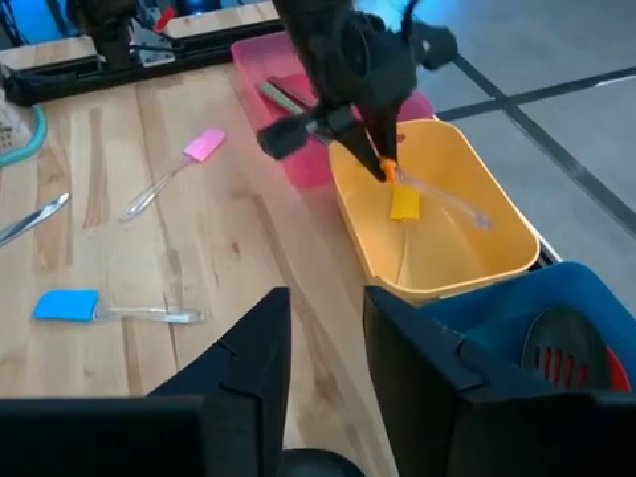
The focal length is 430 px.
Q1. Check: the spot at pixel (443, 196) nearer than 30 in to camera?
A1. yes

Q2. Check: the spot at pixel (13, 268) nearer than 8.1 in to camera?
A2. no

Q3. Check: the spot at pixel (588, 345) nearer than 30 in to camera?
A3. yes

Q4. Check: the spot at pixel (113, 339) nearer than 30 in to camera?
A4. yes

